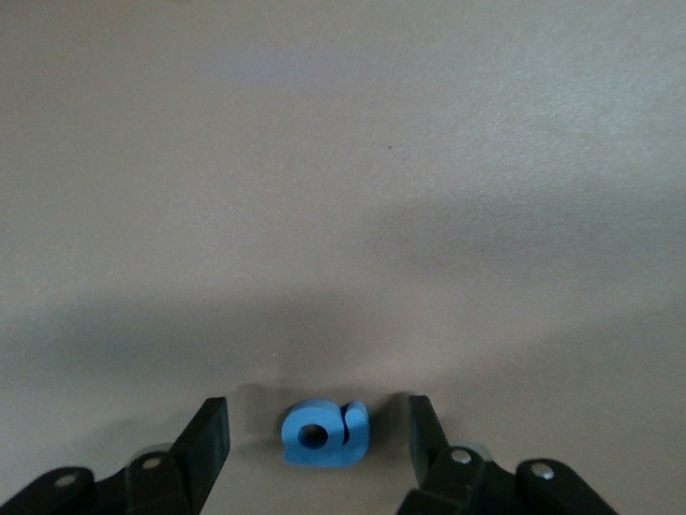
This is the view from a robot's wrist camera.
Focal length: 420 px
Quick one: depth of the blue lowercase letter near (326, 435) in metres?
0.162 meters
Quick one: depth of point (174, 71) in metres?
0.159 meters
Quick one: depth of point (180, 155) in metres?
0.161 meters
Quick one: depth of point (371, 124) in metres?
0.154 meters
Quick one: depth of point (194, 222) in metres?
0.163 meters
